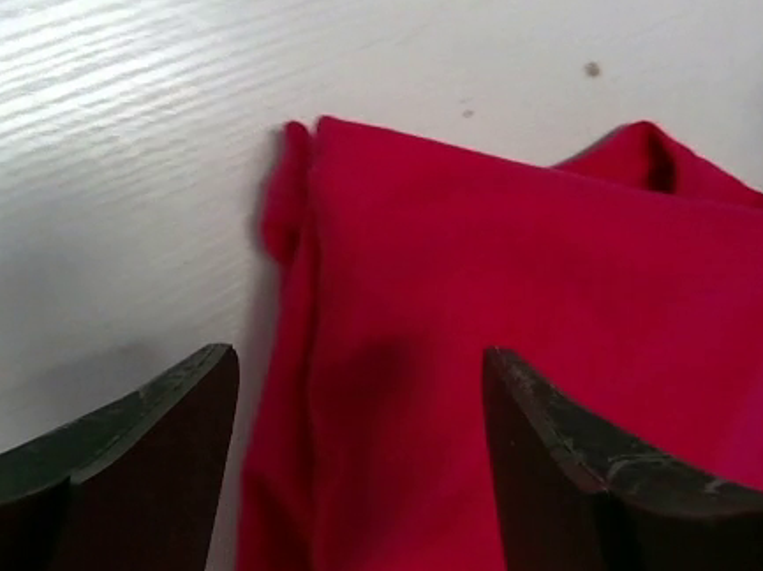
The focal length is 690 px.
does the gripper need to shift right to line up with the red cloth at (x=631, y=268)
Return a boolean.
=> true
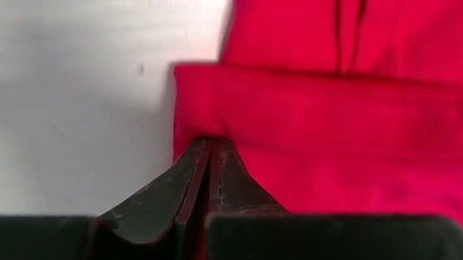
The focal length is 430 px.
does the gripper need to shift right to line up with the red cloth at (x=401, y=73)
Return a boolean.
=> true
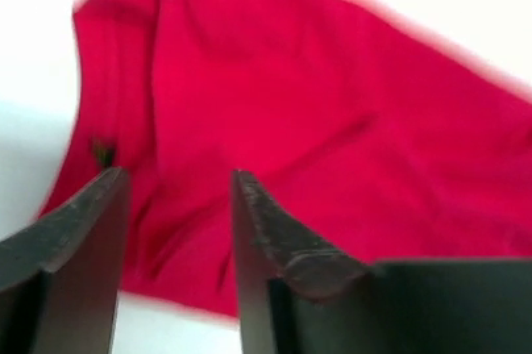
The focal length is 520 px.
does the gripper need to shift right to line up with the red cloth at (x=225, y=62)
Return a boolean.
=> true
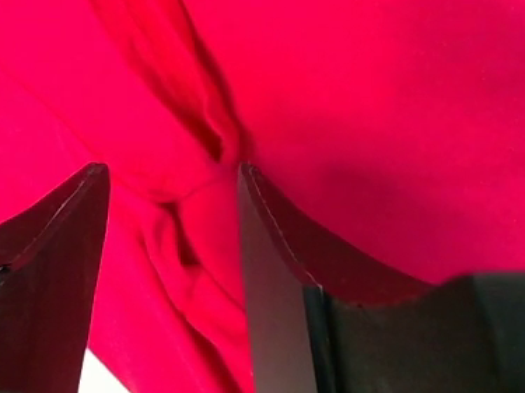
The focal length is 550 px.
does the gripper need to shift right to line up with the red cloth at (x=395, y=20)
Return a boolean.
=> true
